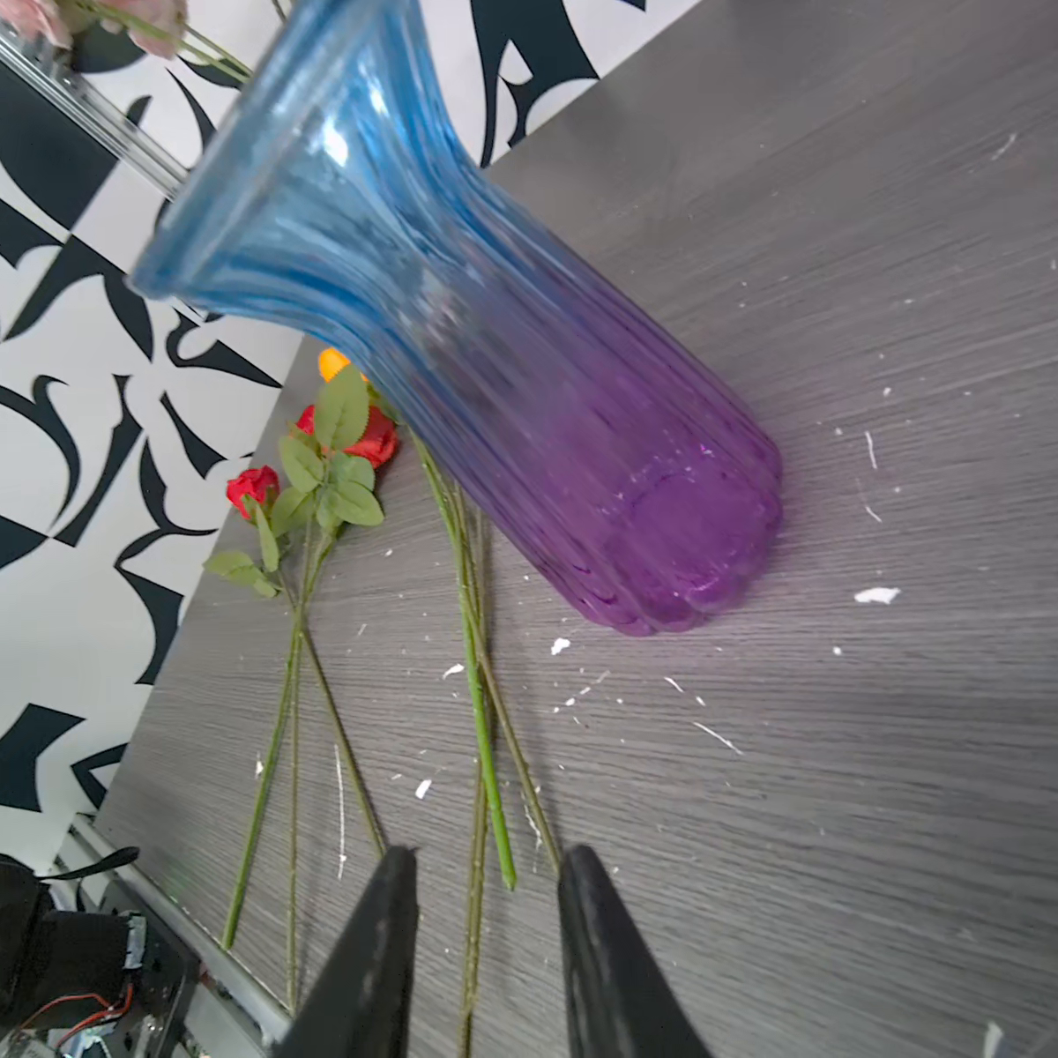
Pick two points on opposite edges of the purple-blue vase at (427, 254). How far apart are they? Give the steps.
Physical size ≈ 20.3 cm
Edges: (232, 112), (781, 513)
Size in pixels = √((781 - 232)² + (513 - 112)²) = 680 px
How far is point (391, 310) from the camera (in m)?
0.16
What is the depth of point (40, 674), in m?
0.68
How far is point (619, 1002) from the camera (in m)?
0.06
